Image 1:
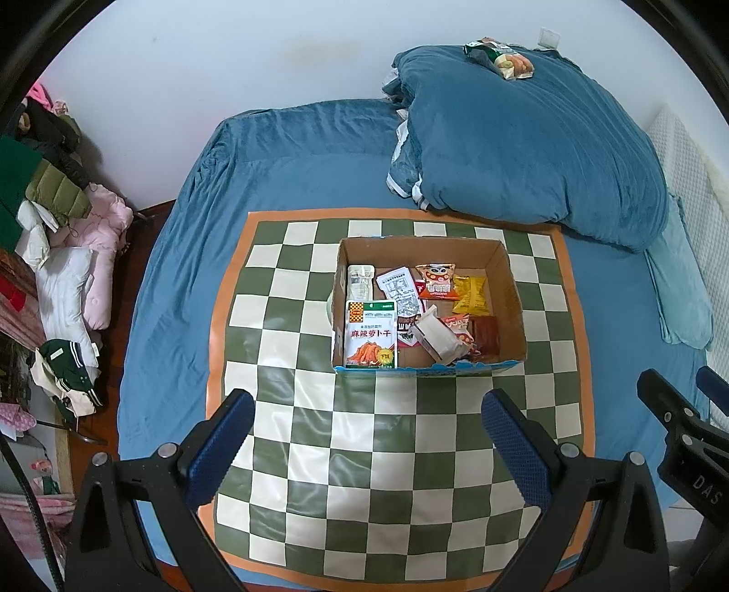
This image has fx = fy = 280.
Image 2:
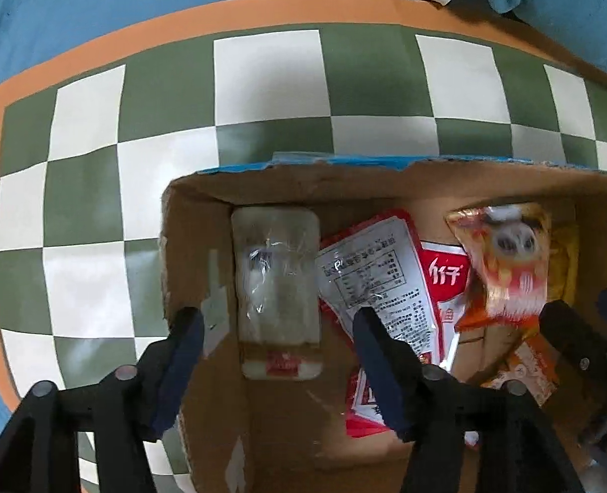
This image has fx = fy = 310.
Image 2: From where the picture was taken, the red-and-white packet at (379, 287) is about 7.5 inches away.
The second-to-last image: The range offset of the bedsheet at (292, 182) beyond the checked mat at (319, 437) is 9.4 inches.
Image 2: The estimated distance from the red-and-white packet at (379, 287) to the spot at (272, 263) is 2.8 inches.
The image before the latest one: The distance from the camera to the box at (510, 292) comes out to 19.1 inches.
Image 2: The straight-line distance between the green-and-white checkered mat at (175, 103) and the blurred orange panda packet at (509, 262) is 9.9 inches.
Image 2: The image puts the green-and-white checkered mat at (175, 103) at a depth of 7.4 inches.
